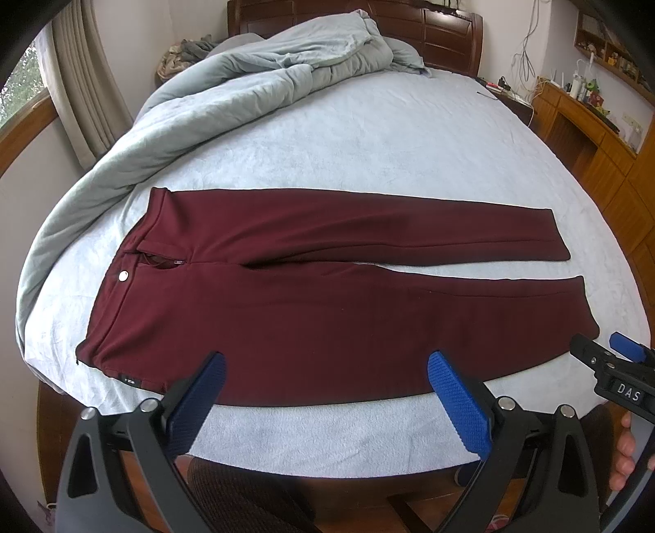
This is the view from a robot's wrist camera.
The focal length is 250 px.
When the surface at (363,354) and the surface at (526,165) are compared by distance to the camera, the closer is the surface at (363,354).
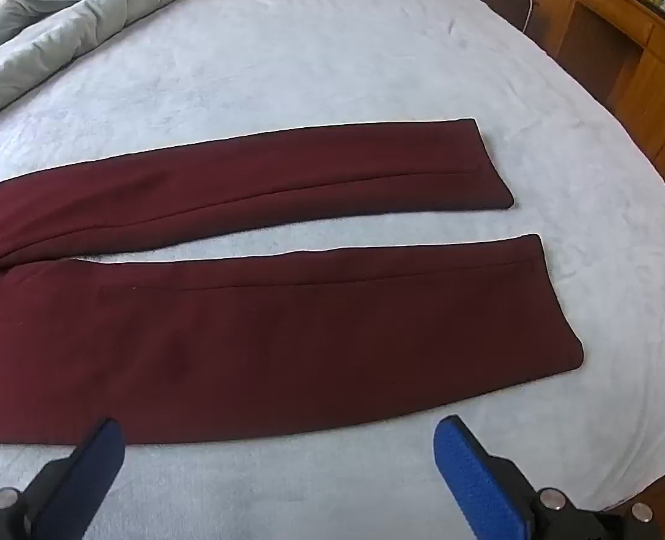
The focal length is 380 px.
When the surface at (268,515) and the surface at (251,331) are compared by distance to the camera, the closer is the surface at (268,515).
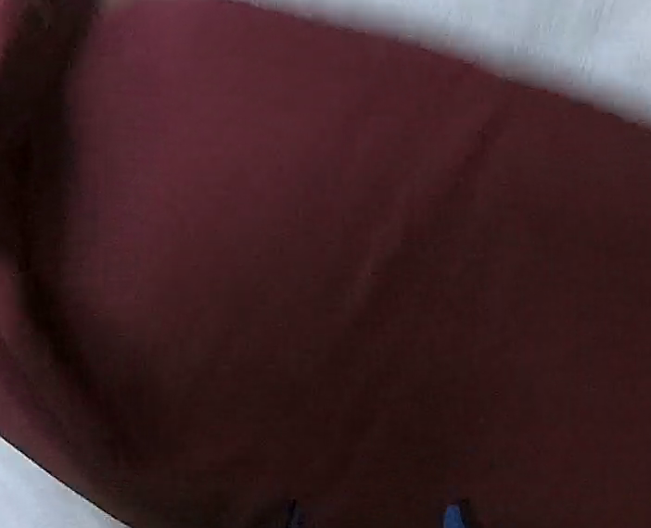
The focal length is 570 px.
When the surface at (586,272) and the surface at (207,358) are compared by distance to the camera, the closer is the surface at (586,272).
